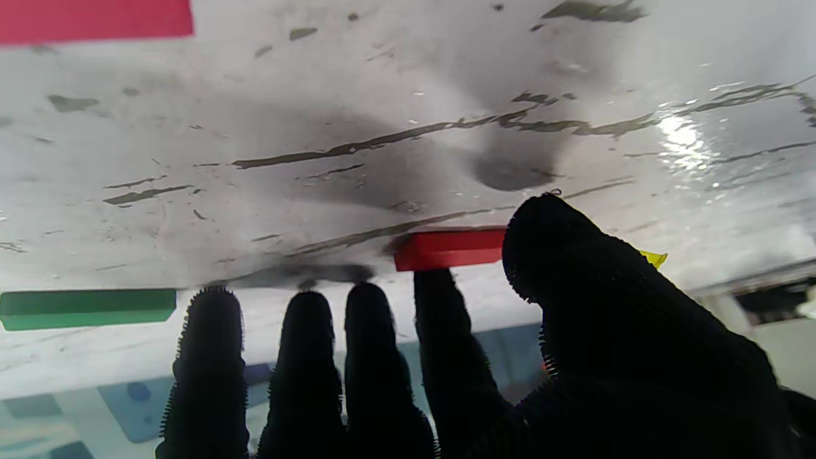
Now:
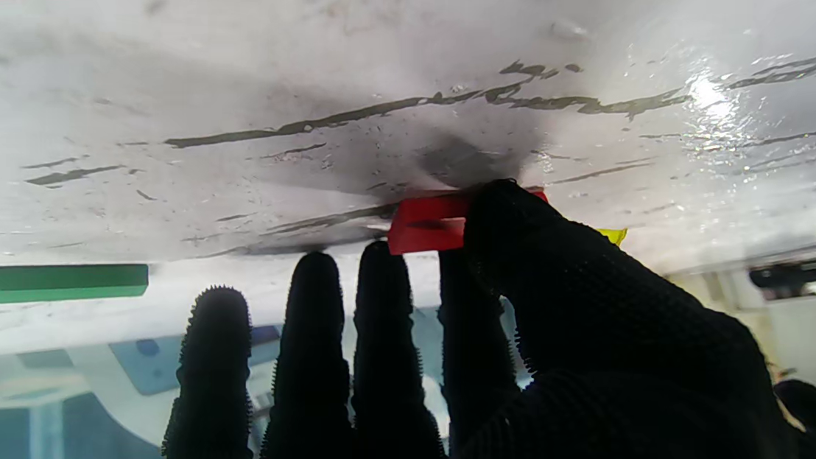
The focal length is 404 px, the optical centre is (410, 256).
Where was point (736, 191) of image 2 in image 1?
[710, 208]
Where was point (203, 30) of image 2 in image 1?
[291, 69]
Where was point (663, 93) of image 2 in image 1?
[641, 116]
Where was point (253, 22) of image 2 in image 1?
[330, 63]
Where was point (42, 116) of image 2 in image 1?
[142, 140]
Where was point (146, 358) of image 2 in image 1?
[137, 403]
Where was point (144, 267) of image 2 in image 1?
[173, 292]
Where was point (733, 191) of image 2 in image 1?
[707, 208]
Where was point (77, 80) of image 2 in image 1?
[182, 109]
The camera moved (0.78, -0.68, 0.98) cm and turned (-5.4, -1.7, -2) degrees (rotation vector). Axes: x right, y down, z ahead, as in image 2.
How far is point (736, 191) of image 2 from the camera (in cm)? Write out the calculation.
In image 1: (710, 208)
Lens distortion: small
With the camera's turn undone = (710, 208) rotated by (5.4, 1.7, 2) degrees = (736, 178)
Disparity in y = 178 - 191 = -13 px
Pixels from centre = 178 - 256 = -78 px
Depth = (focal length * move down - pixels from centre * move ahead) / disparity = (404 * (-0.68) - (-78) * 0.98) / (-13) = (-274.72 - (-76.44)) / (-13) = -198.28 / (-13) = 15.3 cm
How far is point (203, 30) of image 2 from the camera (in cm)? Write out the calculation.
In image 1: (291, 69)
Lens distortion: small
With the camera's turn undone = (291, 69) rotated by (5.4, 1.7, 2) degrees = (306, 18)
Disparity in x = 306 - 203 = 103 px
Pixels from centre = 306 - 410 = -104 px
Depth = (focal length * move right - pixels from centre * move ahead) / disparity = (404 * 0.78 - (-104) * 0.98) / 103 = (315.12 - (-101.92)) / 103 = 417.04 / 103 = 4.0 cm
